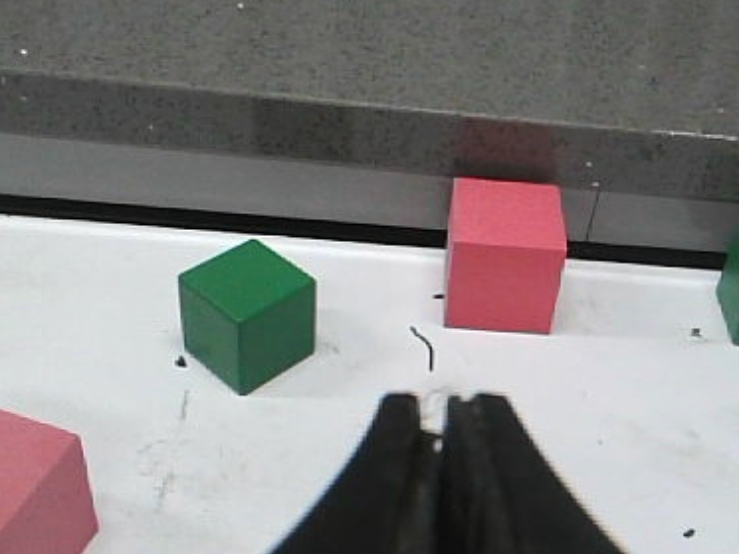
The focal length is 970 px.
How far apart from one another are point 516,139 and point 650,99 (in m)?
0.087

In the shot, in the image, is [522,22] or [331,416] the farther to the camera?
[522,22]

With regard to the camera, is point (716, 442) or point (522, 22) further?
point (522, 22)

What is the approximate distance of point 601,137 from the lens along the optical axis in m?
0.524

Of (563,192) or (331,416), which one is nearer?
(331,416)

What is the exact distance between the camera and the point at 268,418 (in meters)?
0.475

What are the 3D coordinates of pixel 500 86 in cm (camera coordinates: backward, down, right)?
(-54.8, -10.9, 7.5)

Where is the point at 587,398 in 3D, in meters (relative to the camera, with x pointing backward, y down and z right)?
(-0.492, 0.062, 0.111)

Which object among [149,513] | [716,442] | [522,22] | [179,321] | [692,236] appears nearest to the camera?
[149,513]

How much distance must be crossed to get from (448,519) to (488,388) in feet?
1.286

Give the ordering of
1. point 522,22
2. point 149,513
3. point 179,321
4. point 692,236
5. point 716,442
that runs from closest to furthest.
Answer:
point 149,513
point 716,442
point 179,321
point 692,236
point 522,22

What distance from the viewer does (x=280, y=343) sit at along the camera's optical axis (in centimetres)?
48.5

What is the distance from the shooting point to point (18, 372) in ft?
1.621

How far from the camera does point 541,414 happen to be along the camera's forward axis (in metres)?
0.483

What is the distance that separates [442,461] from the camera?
0.375 ft

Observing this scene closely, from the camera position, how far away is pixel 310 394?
1.603ft

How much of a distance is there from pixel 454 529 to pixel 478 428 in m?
0.011

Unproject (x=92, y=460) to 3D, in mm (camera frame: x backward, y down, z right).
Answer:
(-454, 82, -123)

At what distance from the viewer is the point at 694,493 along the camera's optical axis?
17.62 inches

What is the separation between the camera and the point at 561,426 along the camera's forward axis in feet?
1.568

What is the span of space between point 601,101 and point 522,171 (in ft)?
0.197

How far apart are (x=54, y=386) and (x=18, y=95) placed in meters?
0.166

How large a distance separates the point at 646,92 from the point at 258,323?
265 mm
